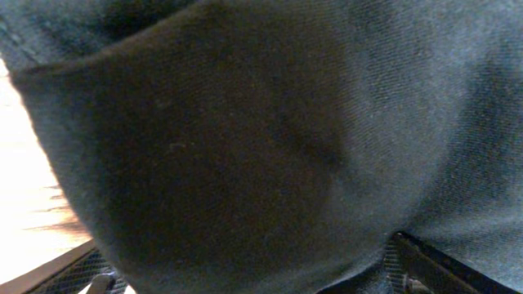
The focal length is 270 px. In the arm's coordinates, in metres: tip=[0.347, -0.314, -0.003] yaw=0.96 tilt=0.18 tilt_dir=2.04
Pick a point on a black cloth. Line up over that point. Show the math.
Black cloth: pixel (267, 131)
Where the gripper would land: (259, 241)
Offset right in the picture ≈ 0.002 m
Offset up in the picture ≈ 0.041 m
Picture right, in the arm's axes = (cos(yaw), sin(yaw)) = (cos(0.96), sin(0.96)) = (0.574, 0.819)
Picture up, in the arm's axes = (-sin(yaw), cos(yaw)) = (-0.819, 0.574)
Move = offset right * picture right + offset up * picture up = 0.002 * (0.574, 0.819) + 0.041 * (-0.819, 0.574) = (-0.032, 0.025) m
Target = tip + move = (0.347, -0.314) + (-0.032, 0.025) = (0.315, -0.289) m
Length of the move = sqrt((-0.032)^2 + 0.025^2) = 0.041 m
Lined up already (within 0.02 m)? 0.041 >= 0.02, so no
